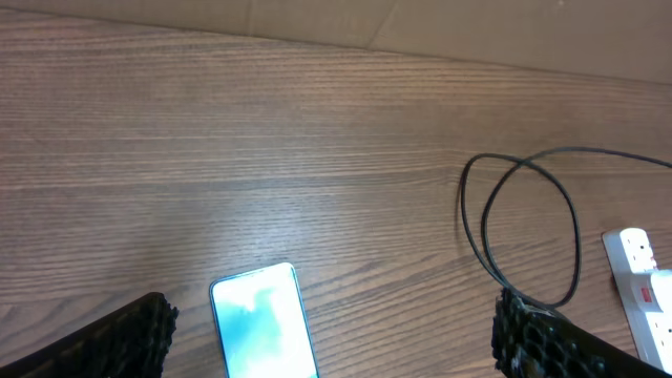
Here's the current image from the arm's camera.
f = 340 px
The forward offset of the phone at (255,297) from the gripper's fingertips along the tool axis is 16 cm.
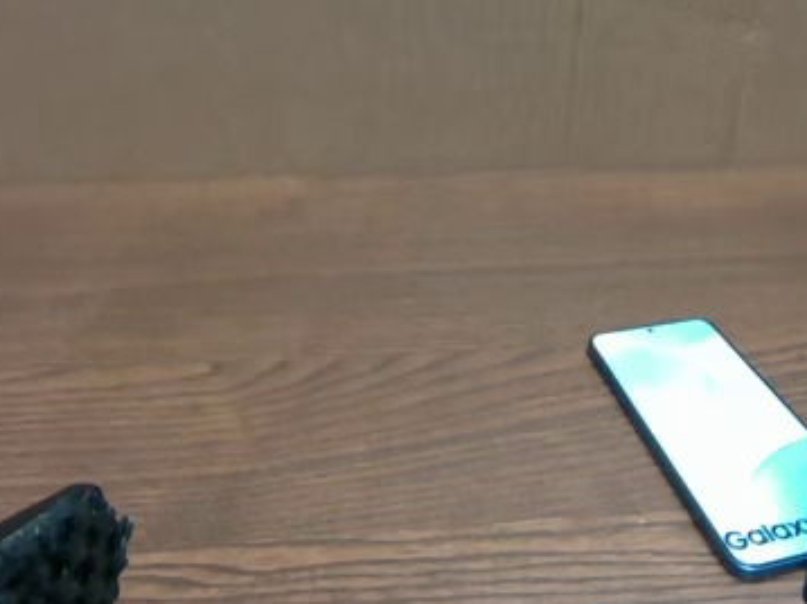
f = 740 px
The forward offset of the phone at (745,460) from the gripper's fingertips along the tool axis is 18 cm.
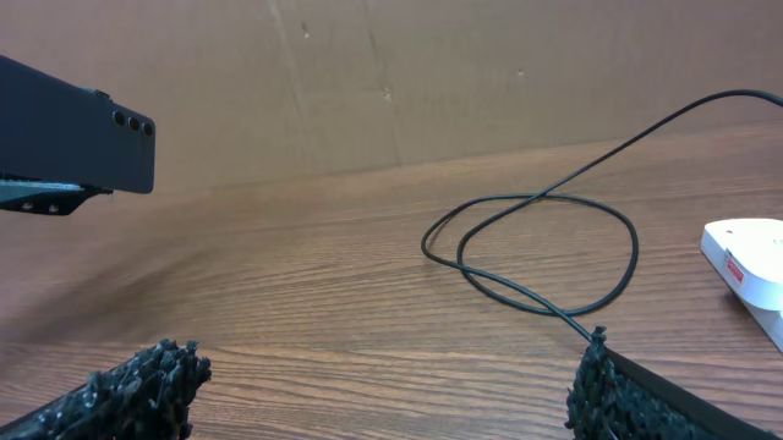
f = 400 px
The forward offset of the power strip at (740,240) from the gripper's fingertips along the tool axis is 20 cm.
